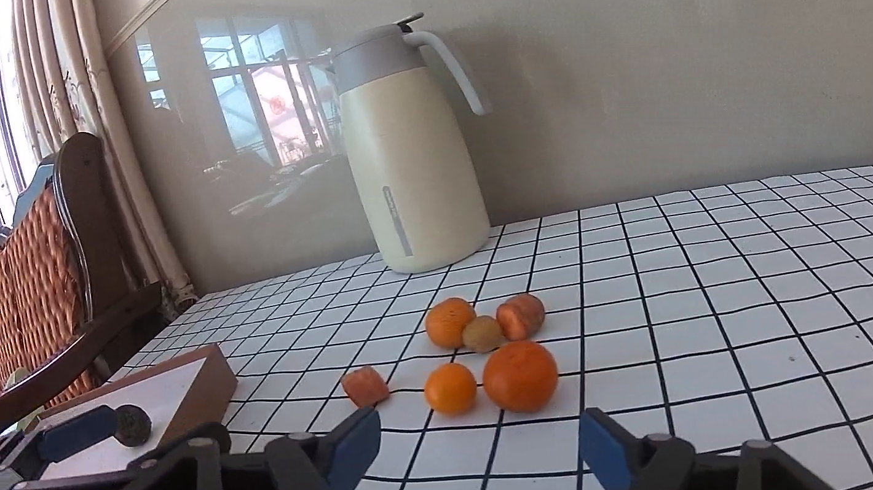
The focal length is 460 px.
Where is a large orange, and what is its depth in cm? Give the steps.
Pixel: (521, 371)
Edges: (482, 376), (557, 376)
Span in pixels = 557 − 482 = 75 px
True span ≈ 4.1 cm
Distance from the camera = focal length × true span ÷ span in pixels = 460 × 4.1 ÷ 75 = 25.1 cm
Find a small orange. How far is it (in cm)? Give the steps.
Pixel: (449, 390)
Edges: (424, 388), (476, 388)
Span in pixels = 476 − 424 = 52 px
True span ≈ 3.0 cm
Distance from the camera = focal length × true span ÷ span in pixels = 460 × 3.0 ÷ 52 = 26.5 cm
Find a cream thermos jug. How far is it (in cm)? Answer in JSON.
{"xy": [404, 144], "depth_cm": 43.5}
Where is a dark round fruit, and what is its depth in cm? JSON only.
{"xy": [131, 418], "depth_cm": 31.7}
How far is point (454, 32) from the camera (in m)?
0.487
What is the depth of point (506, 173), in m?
0.561
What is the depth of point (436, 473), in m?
0.232
